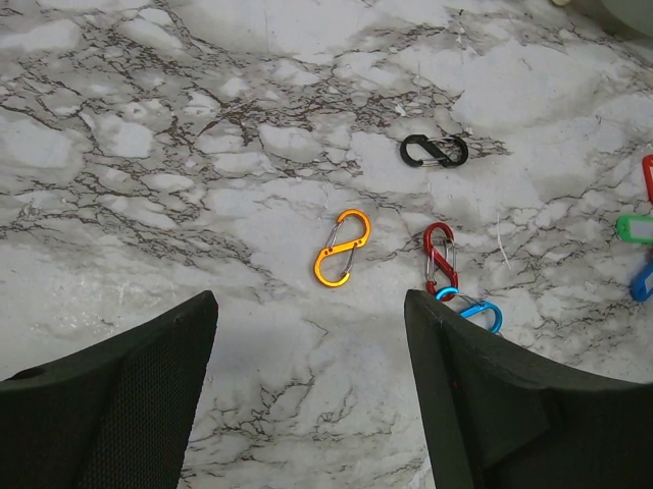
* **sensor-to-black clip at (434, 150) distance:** 27.0 cm
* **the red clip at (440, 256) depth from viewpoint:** 25.6 cm
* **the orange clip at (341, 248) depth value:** 24.0 cm
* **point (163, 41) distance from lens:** 23.7 cm
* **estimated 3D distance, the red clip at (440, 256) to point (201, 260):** 14.6 cm
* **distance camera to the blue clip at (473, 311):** 25.4 cm
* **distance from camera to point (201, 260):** 22.0 cm
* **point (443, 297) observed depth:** 25.3 cm
